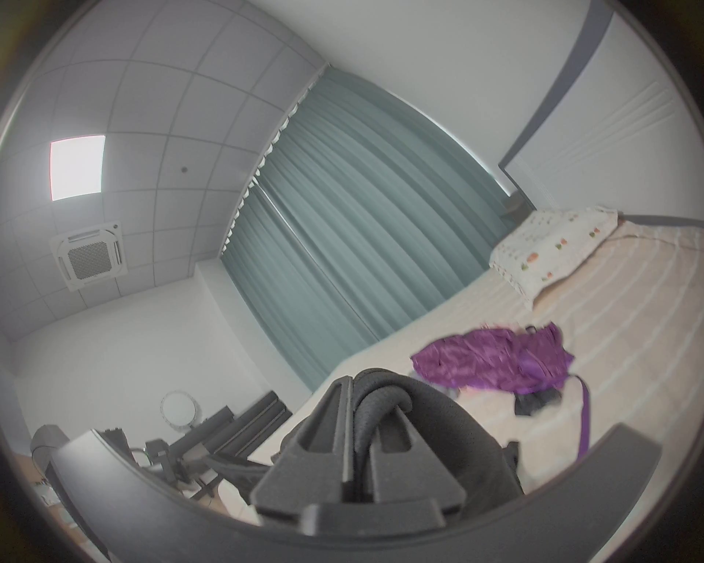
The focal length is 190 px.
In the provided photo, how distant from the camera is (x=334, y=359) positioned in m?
2.245

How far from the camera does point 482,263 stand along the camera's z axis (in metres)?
1.299

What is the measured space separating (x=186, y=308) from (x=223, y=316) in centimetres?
73.0

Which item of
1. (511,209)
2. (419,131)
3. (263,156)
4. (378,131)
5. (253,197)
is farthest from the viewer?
(253,197)

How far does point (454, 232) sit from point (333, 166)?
1.246m

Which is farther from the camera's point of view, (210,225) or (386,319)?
(210,225)

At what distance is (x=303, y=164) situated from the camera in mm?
1779

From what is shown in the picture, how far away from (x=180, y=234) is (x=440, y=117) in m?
3.135

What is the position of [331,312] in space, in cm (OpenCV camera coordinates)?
(-22.3, 33.2, 208.0)

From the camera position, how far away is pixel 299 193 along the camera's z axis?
189.1 cm

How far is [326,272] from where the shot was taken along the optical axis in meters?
1.975

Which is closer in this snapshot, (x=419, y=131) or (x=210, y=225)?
(x=419, y=131)

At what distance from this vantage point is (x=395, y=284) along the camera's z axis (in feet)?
5.469

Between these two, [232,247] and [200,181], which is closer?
[200,181]

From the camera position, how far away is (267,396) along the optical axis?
7.459 feet

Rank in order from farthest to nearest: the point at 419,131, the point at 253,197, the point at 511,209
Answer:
the point at 253,197 → the point at 419,131 → the point at 511,209

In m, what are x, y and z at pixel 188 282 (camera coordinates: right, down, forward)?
(-2.811, 0.012, 2.659)

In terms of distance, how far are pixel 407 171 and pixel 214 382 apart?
339.3 cm

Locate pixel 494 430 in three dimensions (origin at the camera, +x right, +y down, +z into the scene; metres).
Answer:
(0.274, 0.282, 0.249)

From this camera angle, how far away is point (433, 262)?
1.474m

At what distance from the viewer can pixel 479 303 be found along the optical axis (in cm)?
78.3

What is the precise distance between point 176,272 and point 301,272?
2285mm

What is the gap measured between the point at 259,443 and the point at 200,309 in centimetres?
218.4
